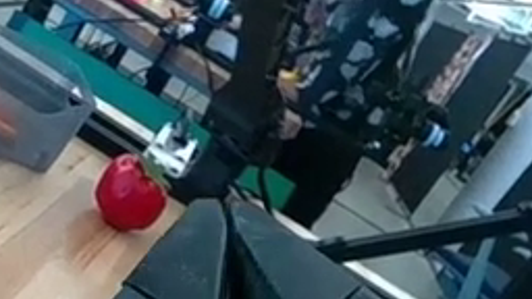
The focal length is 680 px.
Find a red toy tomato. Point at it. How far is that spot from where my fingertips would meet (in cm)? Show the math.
Where the fingertips would meet: pixel (230, 235), depth ≈ 11.0 cm
Red toy tomato: pixel (129, 194), depth ≈ 61.1 cm
Forward = object depth − fingertip depth = 61.1 − 11.0 = 50.1 cm
Right of the fingertips ≈ -4.5 cm
Down from the fingertips ≈ 5.0 cm
Total distance = √(forward² + right² + down²) = √(50.1² + (-4.5)² + 5.0²) = 50.5 cm
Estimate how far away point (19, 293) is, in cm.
46.3
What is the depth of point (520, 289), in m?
0.737
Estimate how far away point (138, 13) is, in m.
1.882
